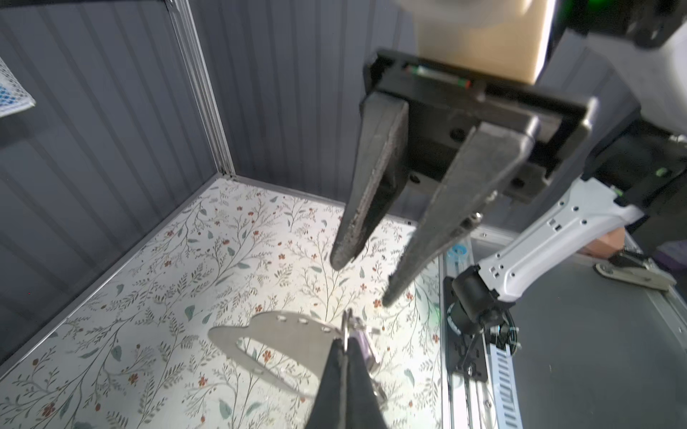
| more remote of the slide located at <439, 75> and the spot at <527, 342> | spot at <527, 342> |
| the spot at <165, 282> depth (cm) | 52.5 |
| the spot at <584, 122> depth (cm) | 9.1 |
